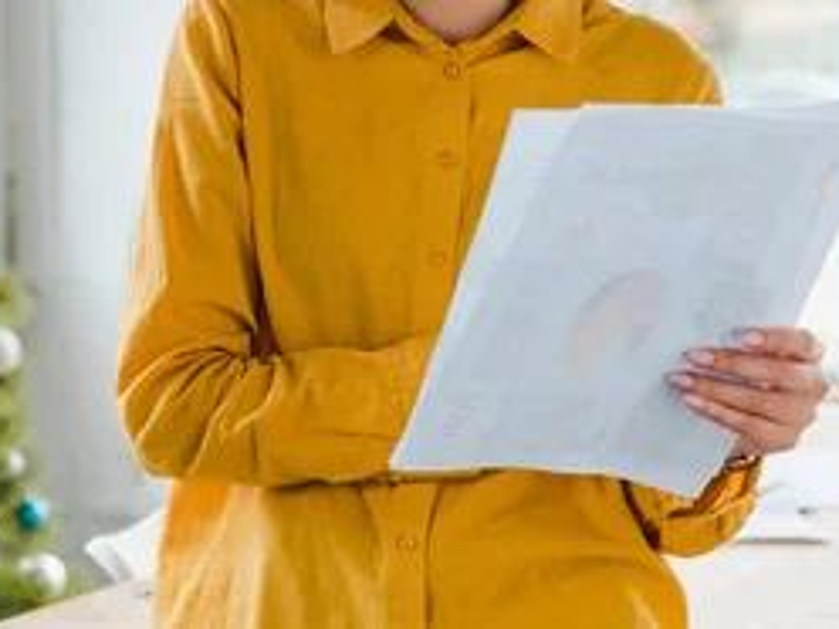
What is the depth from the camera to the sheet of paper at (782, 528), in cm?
233.5
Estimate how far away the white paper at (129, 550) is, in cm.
242.6
